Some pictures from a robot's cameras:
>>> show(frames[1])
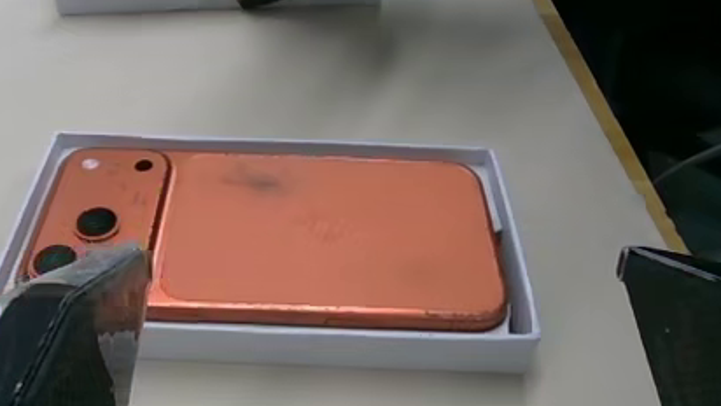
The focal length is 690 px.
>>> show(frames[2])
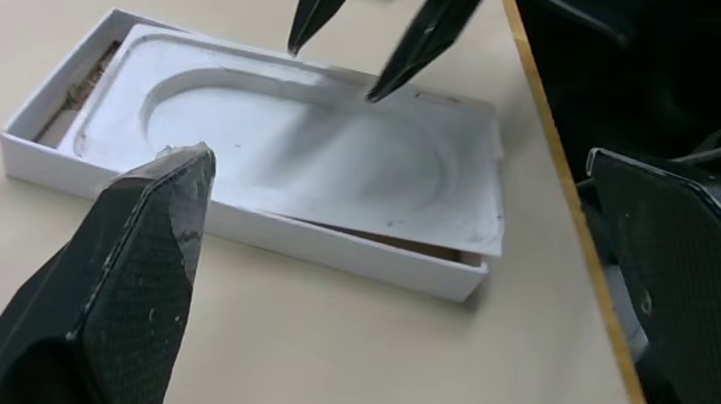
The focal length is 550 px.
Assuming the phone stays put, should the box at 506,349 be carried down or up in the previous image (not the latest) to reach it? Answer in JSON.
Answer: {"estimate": "up"}
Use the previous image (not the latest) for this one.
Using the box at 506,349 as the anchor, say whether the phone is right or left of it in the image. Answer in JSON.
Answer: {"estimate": "left"}
